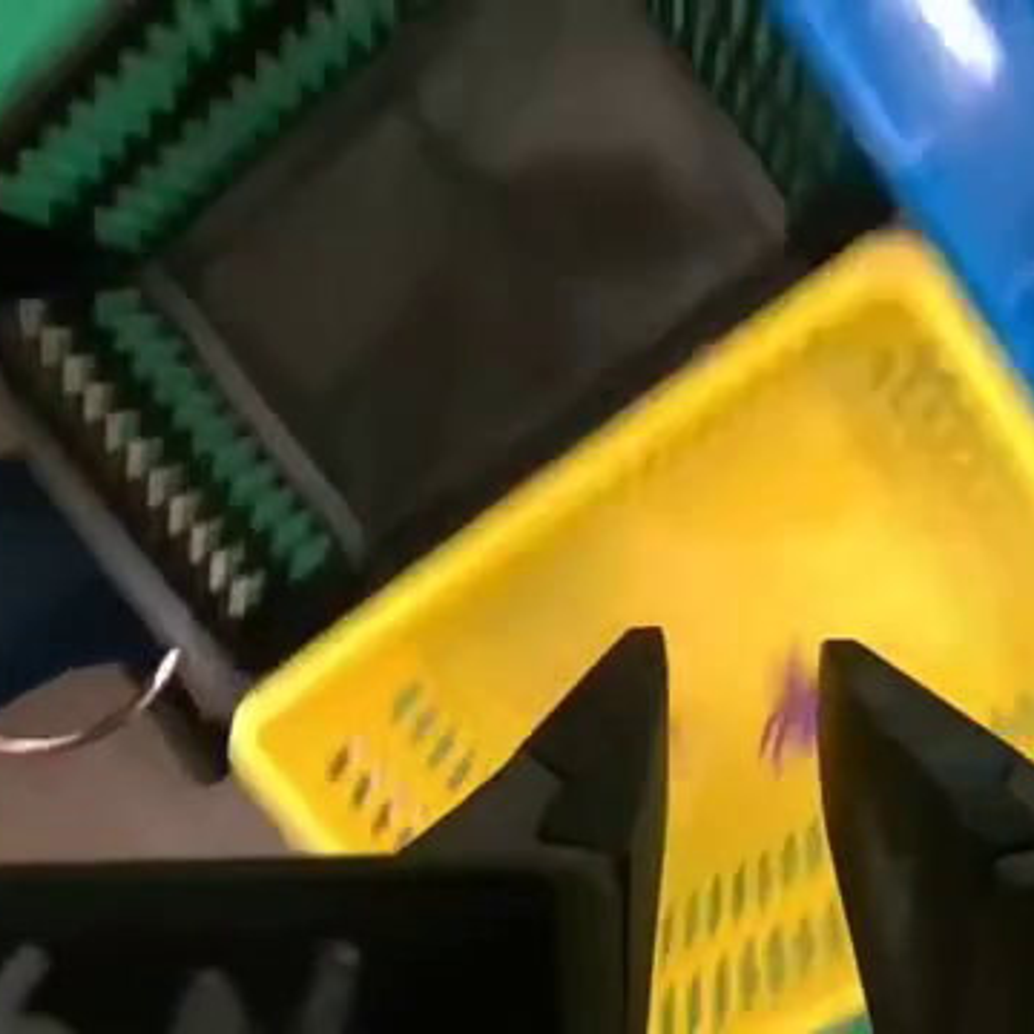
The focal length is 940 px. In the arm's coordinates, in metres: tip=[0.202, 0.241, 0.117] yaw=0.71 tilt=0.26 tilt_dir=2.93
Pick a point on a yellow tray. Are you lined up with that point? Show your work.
Yellow tray: pixel (880, 492)
Going straight down, the gripper lands at: (770, 534)
Offset right in the picture: about 0.024 m
Offset up in the picture: about 0.010 m
Picture right, in the arm's axes = (cos(yaw), sin(yaw)) = (cos(0.71), sin(0.71)) = (0.758, 0.652)
Picture up, in the arm's axes = (-sin(yaw), cos(yaw)) = (-0.652, 0.758)
Move = offset right * picture right + offset up * picture up = 0.024 * (0.758, 0.652) + 0.010 * (-0.652, 0.758) = (0.012, 0.023) m
New position = tip + move = (0.202, 0.241) + (0.012, 0.023) = (0.214, 0.264) m
Length of the move = sqrt(0.012^2 + 0.023^2) = 0.026 m
Lined up (within 0.02 m)? 0.026 >= 0.02, so no
